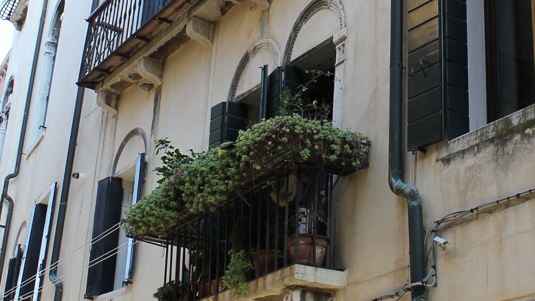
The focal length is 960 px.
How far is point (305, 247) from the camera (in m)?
7.273
